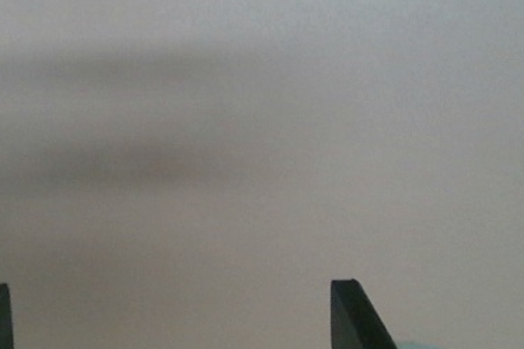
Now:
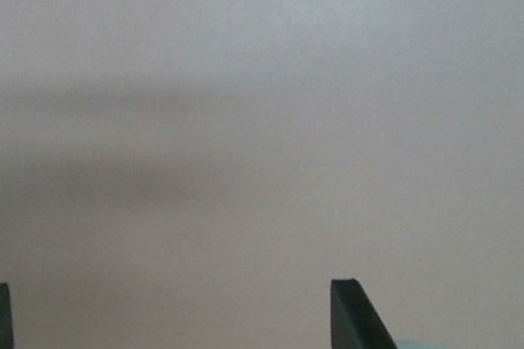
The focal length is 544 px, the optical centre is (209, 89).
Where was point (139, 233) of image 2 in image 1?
[123, 210]
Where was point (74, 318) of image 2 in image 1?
[60, 304]
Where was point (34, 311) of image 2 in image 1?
[16, 298]
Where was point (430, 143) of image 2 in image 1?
[444, 99]
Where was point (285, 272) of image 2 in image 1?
[285, 247]
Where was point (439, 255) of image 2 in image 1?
[456, 223]
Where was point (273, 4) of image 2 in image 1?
out of view
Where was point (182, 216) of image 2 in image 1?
[170, 190]
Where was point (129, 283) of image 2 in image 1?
[116, 265]
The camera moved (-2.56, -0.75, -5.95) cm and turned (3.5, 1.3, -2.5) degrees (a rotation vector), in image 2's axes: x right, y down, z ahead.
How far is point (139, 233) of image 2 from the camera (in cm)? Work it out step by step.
Match in image 1: (123, 210)
Lens distortion: small
With the camera's turn undone = (123, 210) rotated by (-3.5, -1.3, 2.5) degrees = (103, 242)
Parallax in x = 103 - 139 = -36 px
Pixels from centre = 103 - 209 = -106 px
Depth = (focal length * move right - pixels from centre * move ahead) / parallax = (544 * (-2.56) - (-106) * (-5.95)) / (-36) = (-1392.64 - 630.7) / (-36) = -2023.34 / (-36) = 56.2 cm
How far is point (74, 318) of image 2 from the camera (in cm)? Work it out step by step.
Match in image 1: (60, 304)
Lens distortion: small
With the camera's turn undone = (60, 304) rotated by (-3.5, -1.3, 2.5) degrees = (32, 338)
Parallax in x = 32 - 74 = -42 px
Pixels from centre = 32 - 209 = -177 px
Depth = (focal length * move right - pixels from centre * move ahead) / parallax = (544 * (-2.56) - (-177) * (-5.95)) / (-42) = (-1392.64 - 1053.15) / (-42) = -2445.79 / (-42) = 58.2 cm
